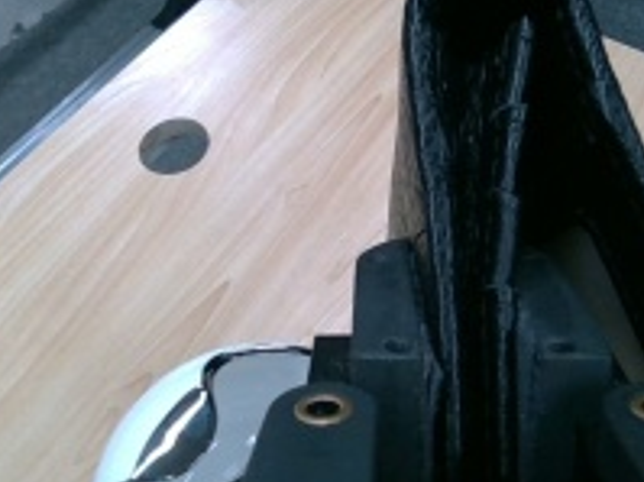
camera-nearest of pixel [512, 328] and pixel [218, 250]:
pixel [512, 328]
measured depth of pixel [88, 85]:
138.5 cm
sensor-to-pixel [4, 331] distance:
43.8 cm
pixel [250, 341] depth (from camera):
41.5 cm
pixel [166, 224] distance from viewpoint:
46.6 cm
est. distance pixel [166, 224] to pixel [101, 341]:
8.5 cm
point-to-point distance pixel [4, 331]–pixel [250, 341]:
15.1 cm
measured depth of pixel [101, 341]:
42.7 cm
